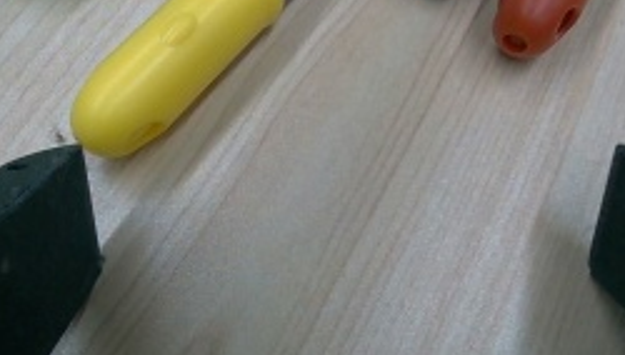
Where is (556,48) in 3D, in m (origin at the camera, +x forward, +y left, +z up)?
(0.117, -0.052, 0.028)

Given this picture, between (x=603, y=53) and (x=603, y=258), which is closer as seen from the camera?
(x=603, y=258)

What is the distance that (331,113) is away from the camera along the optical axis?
110mm

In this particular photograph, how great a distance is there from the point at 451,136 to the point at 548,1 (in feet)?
0.103

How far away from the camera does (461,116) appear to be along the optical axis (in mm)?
110

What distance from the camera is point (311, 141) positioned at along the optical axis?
0.107 meters

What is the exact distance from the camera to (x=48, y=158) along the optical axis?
75 mm

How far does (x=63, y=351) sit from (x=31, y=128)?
4.5cm

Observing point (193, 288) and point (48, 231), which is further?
point (193, 288)

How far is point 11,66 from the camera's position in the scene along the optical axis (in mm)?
113

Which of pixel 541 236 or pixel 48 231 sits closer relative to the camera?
pixel 48 231

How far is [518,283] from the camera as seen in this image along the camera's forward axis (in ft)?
0.317

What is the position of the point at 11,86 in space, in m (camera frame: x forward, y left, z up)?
(0.111, 0.062, 0.019)

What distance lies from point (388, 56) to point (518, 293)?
0.177ft

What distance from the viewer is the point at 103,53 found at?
0.375 feet

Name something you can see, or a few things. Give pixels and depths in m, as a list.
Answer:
- yellow cap (176, 53): 0.096 m

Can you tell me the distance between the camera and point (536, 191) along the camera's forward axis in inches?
4.09
